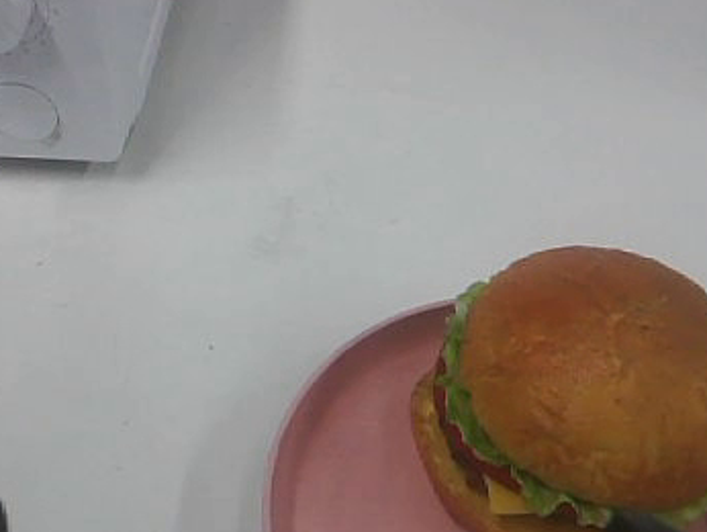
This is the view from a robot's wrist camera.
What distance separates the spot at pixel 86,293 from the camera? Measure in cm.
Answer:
48.0 centimetres
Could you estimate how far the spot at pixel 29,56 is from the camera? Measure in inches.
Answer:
18.9 inches
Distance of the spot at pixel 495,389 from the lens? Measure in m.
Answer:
0.329 metres
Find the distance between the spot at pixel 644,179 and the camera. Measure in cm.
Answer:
55.0 centimetres
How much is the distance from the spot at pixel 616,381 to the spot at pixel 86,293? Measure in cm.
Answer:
26.6 centimetres
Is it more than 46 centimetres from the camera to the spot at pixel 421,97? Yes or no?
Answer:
yes
